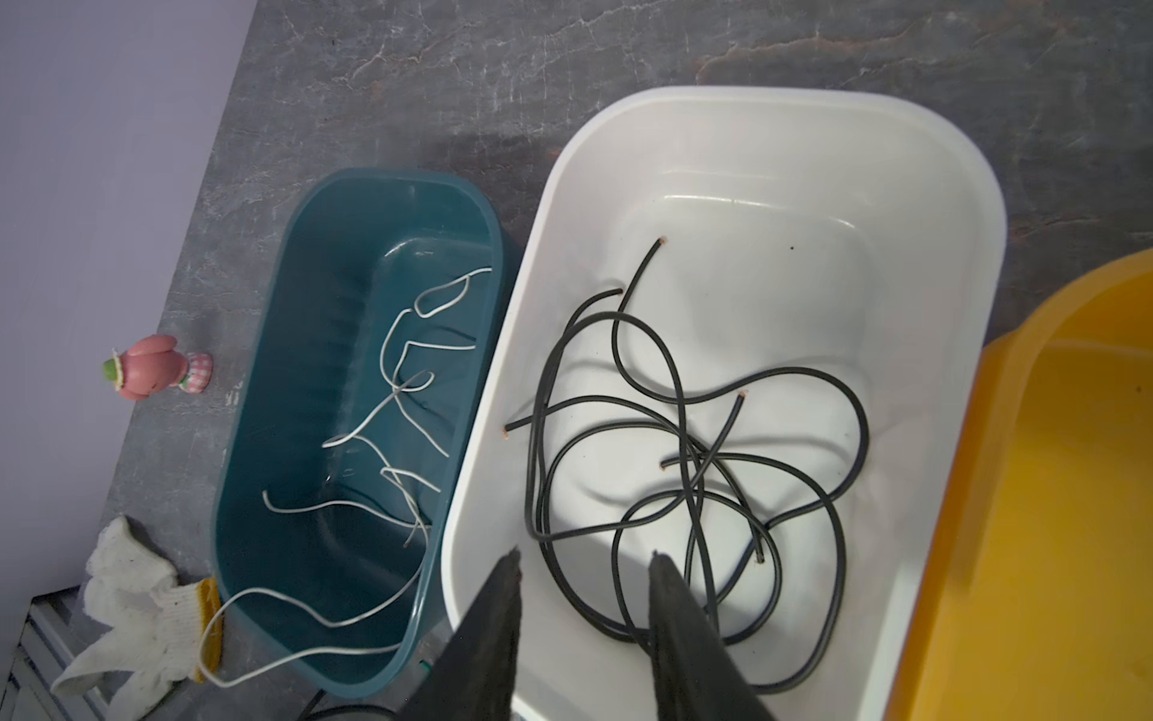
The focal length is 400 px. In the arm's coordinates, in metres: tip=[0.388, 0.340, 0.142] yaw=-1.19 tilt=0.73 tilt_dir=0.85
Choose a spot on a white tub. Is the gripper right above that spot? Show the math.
White tub: pixel (904, 187)
Where the gripper would land: (578, 577)
Error right in the picture ≈ 0.100 m
Error up in the picture ≈ 0.114 m
Picture right, in the arm's axes = (cos(yaw), sin(yaw)) = (cos(-1.19), sin(-1.19)) = (0.372, -0.928)
Picture up, in the arm's axes = (-sin(yaw), cos(yaw)) = (0.928, 0.372)
Move = error right * picture right + error up * picture up = 0.100 * (0.372, -0.928) + 0.114 * (0.928, 0.372) = (0.143, -0.050) m
New position = tip + move = (0.388, 0.340) + (0.143, -0.050) = (0.531, 0.290) m
Length of the move = sqrt(0.143^2 + (-0.050)^2) = 0.151 m
Lined up (within 0.02 m)? 0.151 >= 0.02, so no
